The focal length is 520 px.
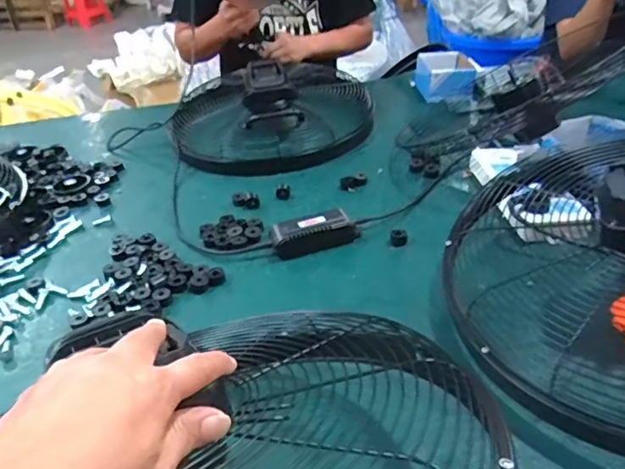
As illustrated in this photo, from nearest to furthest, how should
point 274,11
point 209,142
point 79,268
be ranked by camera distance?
point 79,268 → point 209,142 → point 274,11

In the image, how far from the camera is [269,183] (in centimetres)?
95.4

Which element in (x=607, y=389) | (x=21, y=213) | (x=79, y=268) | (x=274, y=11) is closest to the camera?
(x=607, y=389)

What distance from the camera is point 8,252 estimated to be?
0.841 meters

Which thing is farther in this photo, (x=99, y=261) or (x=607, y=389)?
(x=99, y=261)

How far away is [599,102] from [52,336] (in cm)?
116.4

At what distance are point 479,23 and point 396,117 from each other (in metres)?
1.602

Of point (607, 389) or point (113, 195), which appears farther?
point (113, 195)

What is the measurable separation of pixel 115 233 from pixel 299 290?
363mm

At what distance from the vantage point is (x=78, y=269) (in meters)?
0.785

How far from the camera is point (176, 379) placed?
26.6 cm

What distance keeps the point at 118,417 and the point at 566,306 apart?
1.714ft

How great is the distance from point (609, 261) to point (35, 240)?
2.806 feet

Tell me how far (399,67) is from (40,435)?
6.811 ft

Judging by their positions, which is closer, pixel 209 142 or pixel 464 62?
pixel 209 142

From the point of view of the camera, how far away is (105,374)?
0.244m

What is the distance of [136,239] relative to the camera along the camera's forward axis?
32.62 inches

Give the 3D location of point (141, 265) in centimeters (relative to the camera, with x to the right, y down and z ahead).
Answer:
(-25.4, 4.6, 76.7)

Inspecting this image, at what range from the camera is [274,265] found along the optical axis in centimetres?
75.6

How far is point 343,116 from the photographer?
112.8 cm

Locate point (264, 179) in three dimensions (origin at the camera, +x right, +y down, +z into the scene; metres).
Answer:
(-0.089, -0.102, 0.963)

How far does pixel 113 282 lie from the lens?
0.741m

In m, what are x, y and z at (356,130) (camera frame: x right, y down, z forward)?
(0.091, -0.216, 1.081)
